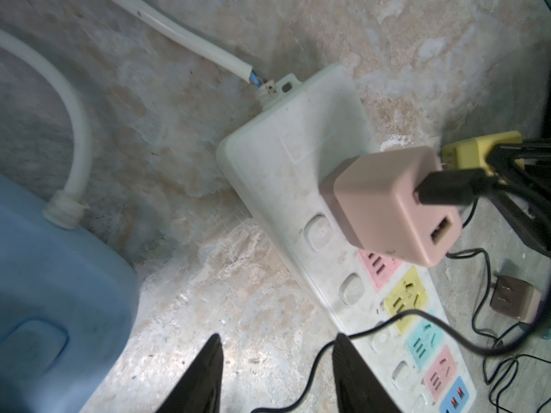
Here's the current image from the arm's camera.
Check whether the distance from the camera to the pink adapter at pixel x=391, y=210 is below 12 cm. Return a boolean.
=> true
which one closer to camera, point x=458, y=128 or point x=433, y=372?
=> point x=433, y=372
Where along the depth axis is point x=448, y=99, counting from the camera? Use cm.
=> around 20.1 cm
Depth reading at point x=516, y=125? Use cm.
=> around 25.2 cm
I want to know how far point x=121, y=180 is from the camera. Use cm.
=> around 10.8 cm
Which of these two is further from the camera: point x=404, y=334, point x=336, y=263?
=> point x=404, y=334
